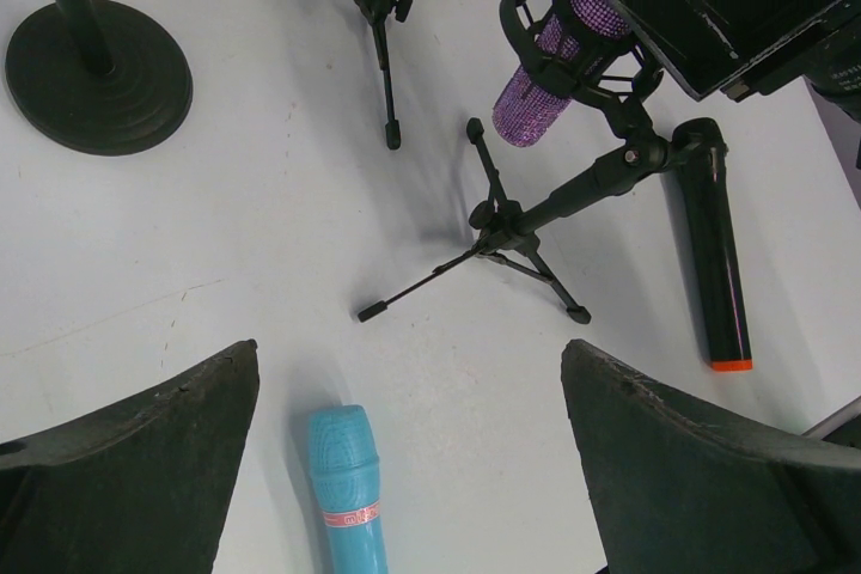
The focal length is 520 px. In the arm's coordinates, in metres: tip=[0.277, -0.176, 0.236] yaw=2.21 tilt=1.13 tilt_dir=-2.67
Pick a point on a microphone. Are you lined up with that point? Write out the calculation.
Microphone: at (342, 447)
Spot straight below the gripper: (307, 385)
Offset right in the image ≈ 0.018 m
Offset up in the image ≈ -0.040 m
Image right, in the arm's axes = (cos(yaw), sin(yaw)) = (cos(2.21), sin(2.21)) = (-0.597, 0.803)
Image up, in the arm's axes = (-sin(yaw), cos(yaw)) = (-0.803, -0.597)
Move = offset right * image right + offset up * image up = 0.018 * (-0.597, 0.803) + (-0.040) * (-0.803, -0.597) = (0.021, 0.038) m
Goal = tip + move = (0.277, -0.176) + (0.021, 0.038) = (0.298, -0.138) m
Distance to move = sqrt(0.021^2 + 0.038^2) = 0.043 m
Lined up (within 0.02 m)? 0.043 >= 0.02, so no
